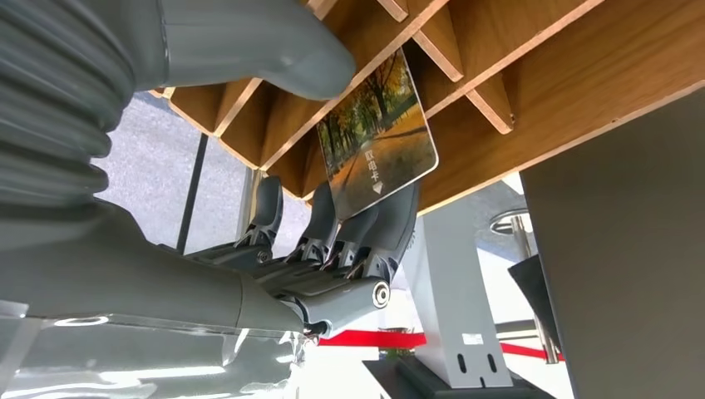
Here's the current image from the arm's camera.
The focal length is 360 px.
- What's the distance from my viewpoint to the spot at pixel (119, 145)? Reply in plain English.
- 5.2 feet, roughly.
